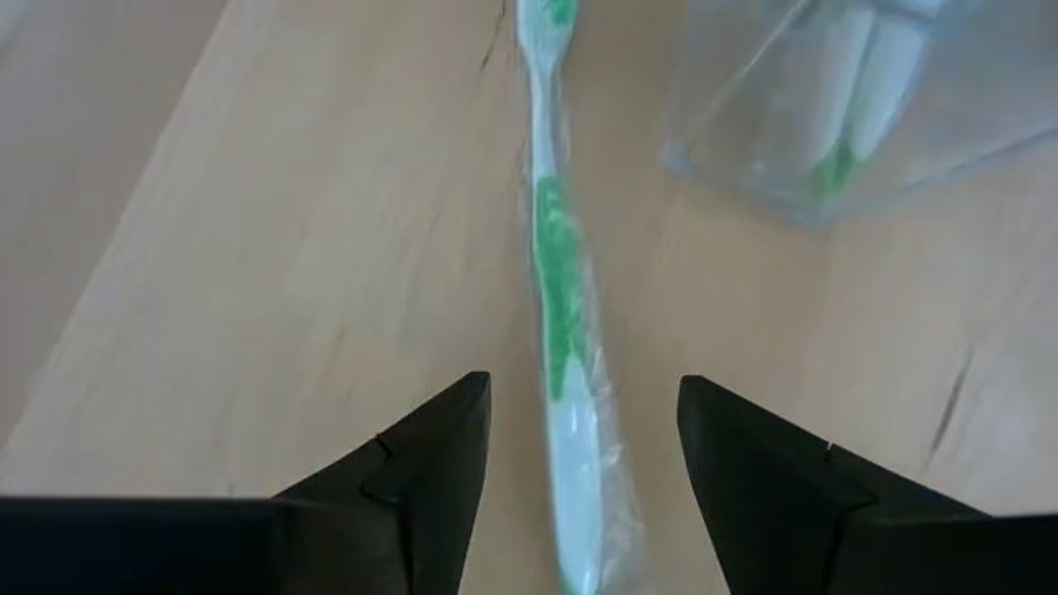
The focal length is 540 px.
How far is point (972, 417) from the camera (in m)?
0.158
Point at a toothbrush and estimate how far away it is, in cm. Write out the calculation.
Position in the image: (552, 247)
Edge pixels: (541, 298), (587, 295)
Size in the image = √((587 - 541)² + (298 - 295)²) = 46 px
Physical size ≈ 1.3 cm
Distance from the camera = focal length × physical size / size in the image = 540 × 1.3 / 46 = 15.3 cm
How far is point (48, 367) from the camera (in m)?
0.140
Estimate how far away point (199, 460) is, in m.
0.140
